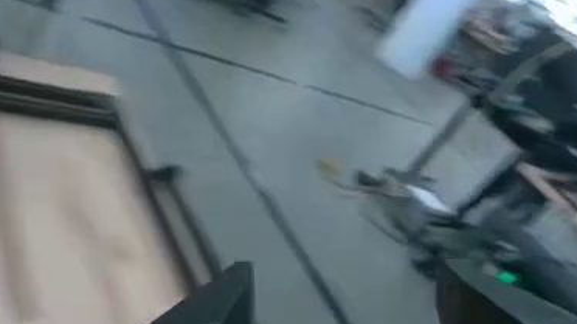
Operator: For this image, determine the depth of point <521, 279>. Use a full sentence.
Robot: Point <521, 279> lies at roughly 2.63 metres from the camera.
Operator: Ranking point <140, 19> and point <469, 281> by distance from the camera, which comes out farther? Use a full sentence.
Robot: Between point <140, 19> and point <469, 281>, the greater distance from the camera belongs to point <140, 19>.
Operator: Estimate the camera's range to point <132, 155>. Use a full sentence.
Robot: The picture puts point <132, 155> at a depth of 0.86 metres.
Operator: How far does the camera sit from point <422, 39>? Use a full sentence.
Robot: The camera's distance to point <422, 39> comes out to 5.63 metres.
